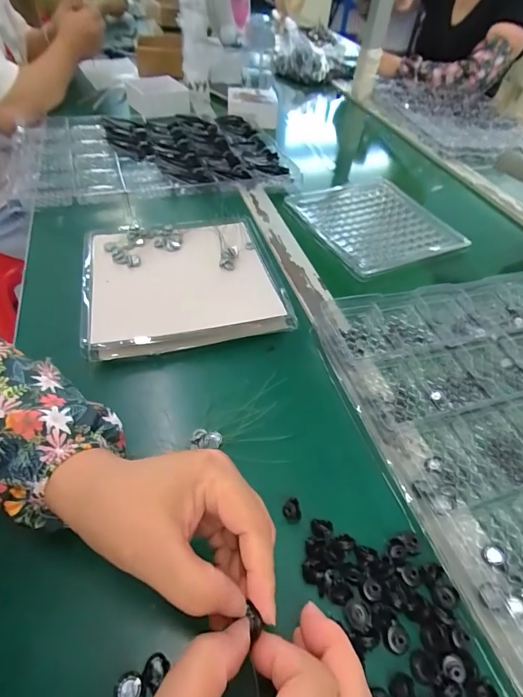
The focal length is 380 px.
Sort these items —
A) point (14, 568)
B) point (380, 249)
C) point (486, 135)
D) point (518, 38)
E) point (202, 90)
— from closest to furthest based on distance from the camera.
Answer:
point (14, 568) < point (380, 249) < point (486, 135) < point (202, 90) < point (518, 38)

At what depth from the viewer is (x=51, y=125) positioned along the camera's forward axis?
29.49 inches

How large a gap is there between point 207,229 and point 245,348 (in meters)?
0.191

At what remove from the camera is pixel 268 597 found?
0.177 meters

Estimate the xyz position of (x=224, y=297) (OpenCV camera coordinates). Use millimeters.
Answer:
(-44, -61, 448)

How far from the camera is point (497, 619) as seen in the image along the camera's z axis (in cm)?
24.1

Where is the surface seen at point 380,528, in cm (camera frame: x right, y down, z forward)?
(8.9, 13.6, 28.5)

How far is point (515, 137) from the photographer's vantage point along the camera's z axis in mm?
866

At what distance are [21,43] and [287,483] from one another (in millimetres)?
1241

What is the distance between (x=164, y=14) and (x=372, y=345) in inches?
79.64

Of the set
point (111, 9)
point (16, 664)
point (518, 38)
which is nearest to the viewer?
point (16, 664)

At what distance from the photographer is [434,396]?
13.73 inches

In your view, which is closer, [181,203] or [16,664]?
[16,664]

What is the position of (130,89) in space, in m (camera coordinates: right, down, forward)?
(-0.298, -0.589, 0.861)

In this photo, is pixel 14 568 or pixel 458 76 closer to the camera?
pixel 14 568

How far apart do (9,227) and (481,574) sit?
3.672ft

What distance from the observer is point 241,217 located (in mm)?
516

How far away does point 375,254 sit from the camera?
541mm

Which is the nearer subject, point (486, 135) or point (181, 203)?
point (181, 203)

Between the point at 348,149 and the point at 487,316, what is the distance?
3.005ft

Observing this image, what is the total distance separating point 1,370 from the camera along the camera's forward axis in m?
0.262

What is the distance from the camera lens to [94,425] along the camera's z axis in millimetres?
242

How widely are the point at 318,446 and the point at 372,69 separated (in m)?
1.254
